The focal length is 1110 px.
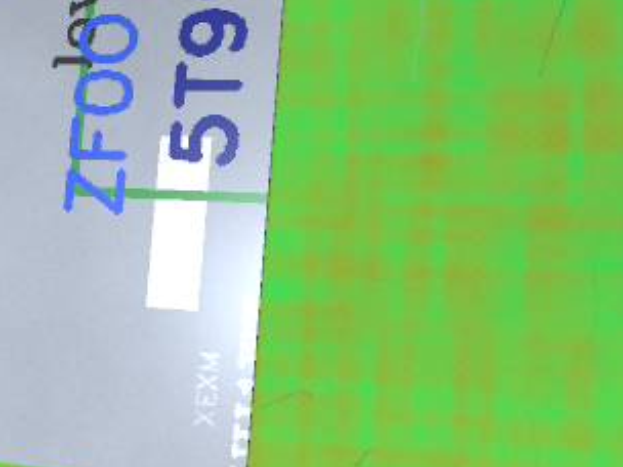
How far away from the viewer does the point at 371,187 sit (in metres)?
0.178

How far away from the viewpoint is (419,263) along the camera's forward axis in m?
0.175

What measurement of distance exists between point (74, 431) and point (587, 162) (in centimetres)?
9.2

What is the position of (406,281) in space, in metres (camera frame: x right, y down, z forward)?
(0.015, 0.007, 0.175)

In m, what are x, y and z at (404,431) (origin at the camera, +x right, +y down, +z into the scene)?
(0.014, 0.030, 0.172)

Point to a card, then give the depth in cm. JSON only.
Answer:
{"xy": [119, 224], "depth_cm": 18.6}

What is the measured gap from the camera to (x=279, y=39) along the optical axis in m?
0.183

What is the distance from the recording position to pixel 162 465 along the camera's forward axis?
0.587 feet

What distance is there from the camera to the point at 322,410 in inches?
6.90

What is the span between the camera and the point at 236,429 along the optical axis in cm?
17.7

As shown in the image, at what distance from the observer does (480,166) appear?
17.4 centimetres

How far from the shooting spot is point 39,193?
0.190 m
